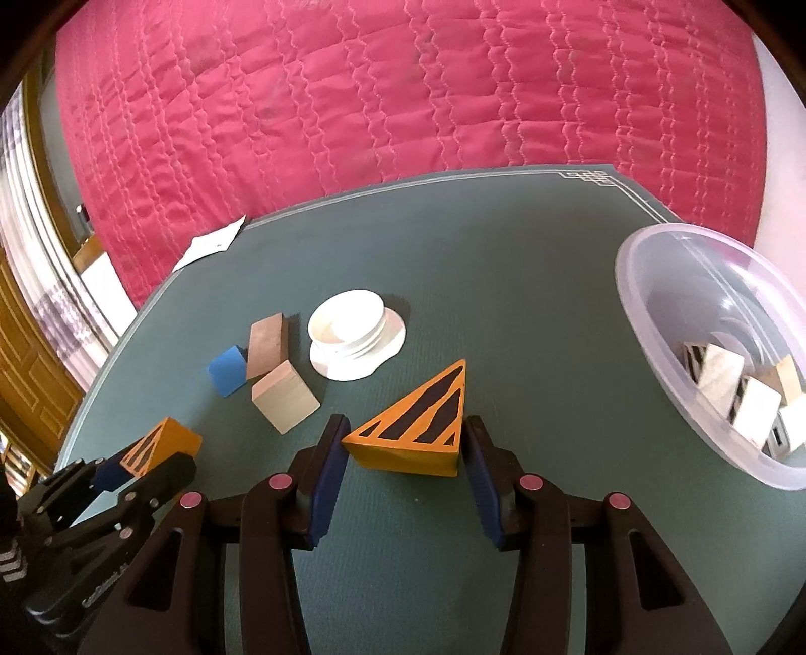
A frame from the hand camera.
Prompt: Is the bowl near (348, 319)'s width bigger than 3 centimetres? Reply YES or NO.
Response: YES.

